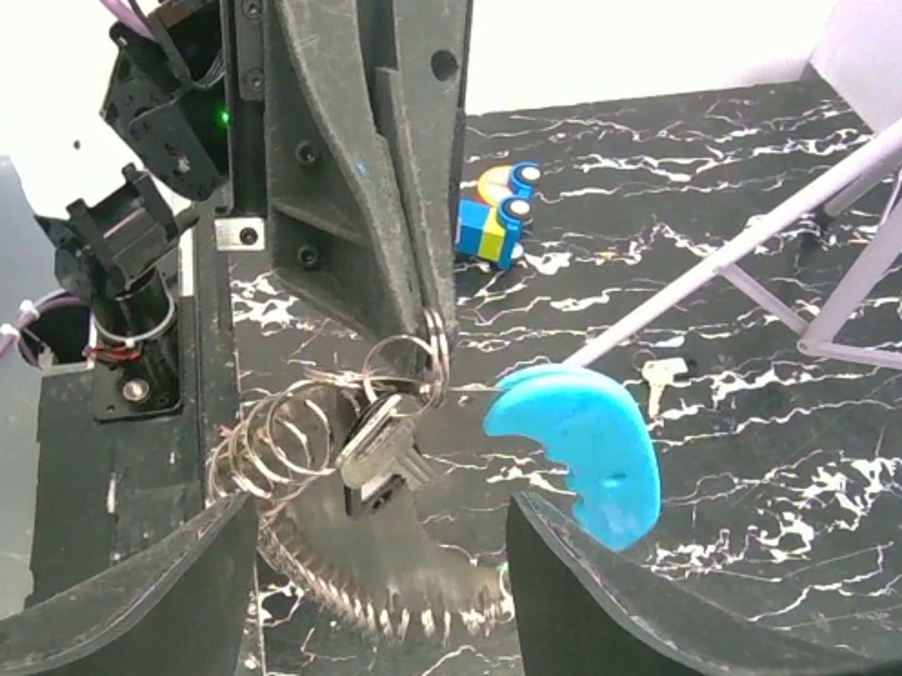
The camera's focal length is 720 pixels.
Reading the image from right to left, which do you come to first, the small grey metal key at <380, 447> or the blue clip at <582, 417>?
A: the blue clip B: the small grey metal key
A
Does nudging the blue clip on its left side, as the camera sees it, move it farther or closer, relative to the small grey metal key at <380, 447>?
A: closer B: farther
B
